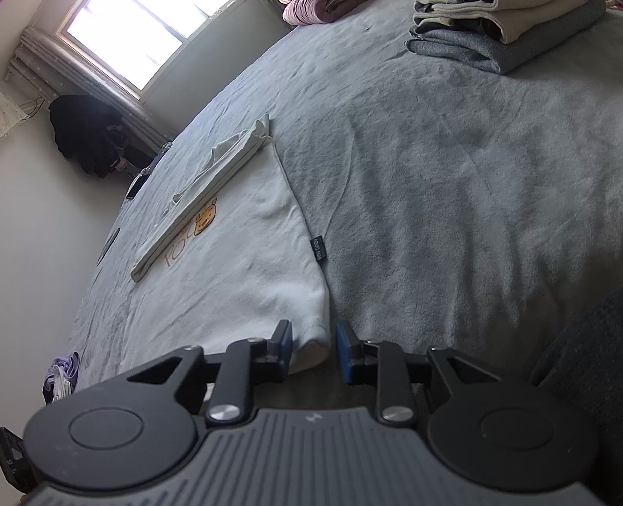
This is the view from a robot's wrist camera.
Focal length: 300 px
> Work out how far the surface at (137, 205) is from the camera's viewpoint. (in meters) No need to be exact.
1.1
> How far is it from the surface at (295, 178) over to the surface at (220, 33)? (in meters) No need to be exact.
2.6
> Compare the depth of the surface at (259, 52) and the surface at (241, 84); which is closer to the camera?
surface at (241, 84)
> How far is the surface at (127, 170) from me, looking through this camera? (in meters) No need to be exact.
2.4
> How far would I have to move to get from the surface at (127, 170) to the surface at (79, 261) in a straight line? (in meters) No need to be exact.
1.1
